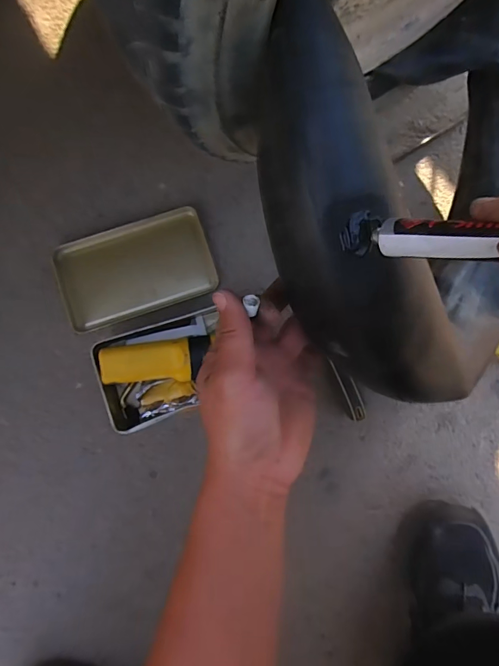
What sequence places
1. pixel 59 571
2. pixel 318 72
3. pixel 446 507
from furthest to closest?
pixel 59 571 → pixel 446 507 → pixel 318 72

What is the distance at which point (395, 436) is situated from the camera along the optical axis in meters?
0.480

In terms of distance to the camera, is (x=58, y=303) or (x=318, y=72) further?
(x=58, y=303)

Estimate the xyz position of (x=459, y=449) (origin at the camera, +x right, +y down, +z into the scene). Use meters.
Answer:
(0.240, 0.133, 0.479)

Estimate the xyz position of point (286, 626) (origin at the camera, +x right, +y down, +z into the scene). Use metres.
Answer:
(0.041, 0.328, 0.469)

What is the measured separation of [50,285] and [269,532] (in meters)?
0.378

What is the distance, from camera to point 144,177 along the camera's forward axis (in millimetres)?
498

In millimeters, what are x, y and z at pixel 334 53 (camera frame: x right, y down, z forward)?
(41, -135, 202)

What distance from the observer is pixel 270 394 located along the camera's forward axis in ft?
0.840

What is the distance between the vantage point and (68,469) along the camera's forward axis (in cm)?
47.9

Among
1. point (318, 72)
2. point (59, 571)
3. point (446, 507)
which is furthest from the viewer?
point (59, 571)

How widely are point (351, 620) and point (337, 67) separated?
528 mm

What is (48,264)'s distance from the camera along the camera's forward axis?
0.483m

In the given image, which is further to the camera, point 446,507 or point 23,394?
point 23,394

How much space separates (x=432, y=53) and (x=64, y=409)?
511 mm

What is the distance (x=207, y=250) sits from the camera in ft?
1.563

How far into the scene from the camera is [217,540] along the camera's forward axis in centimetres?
24.0

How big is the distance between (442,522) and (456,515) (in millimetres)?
16

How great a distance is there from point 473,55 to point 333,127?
0.809 feet

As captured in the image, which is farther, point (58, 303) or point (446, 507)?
point (58, 303)

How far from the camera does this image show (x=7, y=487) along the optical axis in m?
0.471

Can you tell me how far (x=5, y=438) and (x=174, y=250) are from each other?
0.287 meters

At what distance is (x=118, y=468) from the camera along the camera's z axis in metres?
0.481
